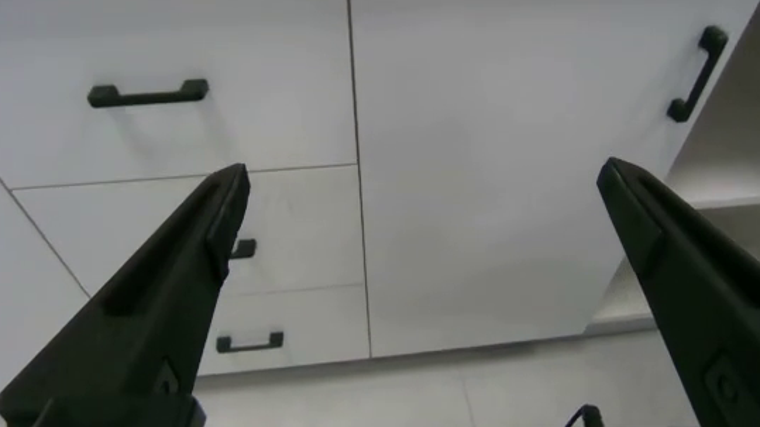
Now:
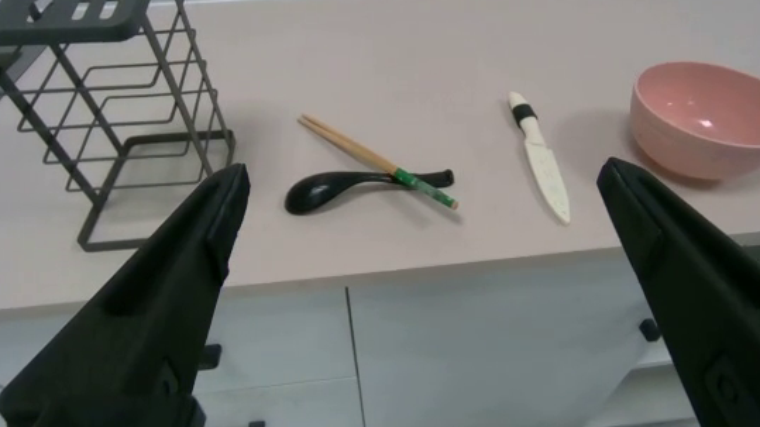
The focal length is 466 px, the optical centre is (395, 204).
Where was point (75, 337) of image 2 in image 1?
on the gripper
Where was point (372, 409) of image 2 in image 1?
[374, 235]
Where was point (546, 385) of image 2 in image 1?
[564, 218]
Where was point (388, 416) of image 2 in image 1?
[391, 251]
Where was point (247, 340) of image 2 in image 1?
[237, 67]
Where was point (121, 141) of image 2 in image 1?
out of view
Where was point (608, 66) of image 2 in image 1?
out of view
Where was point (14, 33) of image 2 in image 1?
out of view
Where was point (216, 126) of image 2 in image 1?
out of view
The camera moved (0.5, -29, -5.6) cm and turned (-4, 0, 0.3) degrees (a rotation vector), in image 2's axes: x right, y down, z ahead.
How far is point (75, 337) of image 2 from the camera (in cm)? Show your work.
Match in image 1: it moves with the camera, so can't triangulate
Depth ~ 7.3 cm
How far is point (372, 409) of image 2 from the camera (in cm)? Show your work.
Match in image 1: (374, 235)
Lens distortion: small
Without the rotation = (374, 235) rotated by (4, 0, -0.3) degrees = (374, 203)
Shift in y = 203 - 409 = -206 px
Pixels from centre = 203 - 204 = -1 px
Depth = (focal length * move down - pixels from centre * move ahead) / shift = (466 * (-29) - (-1) * (-5.6)) / (-206) = (-13514 - 5.6) / (-206) = -13519.6 / (-206) = 65.6 cm
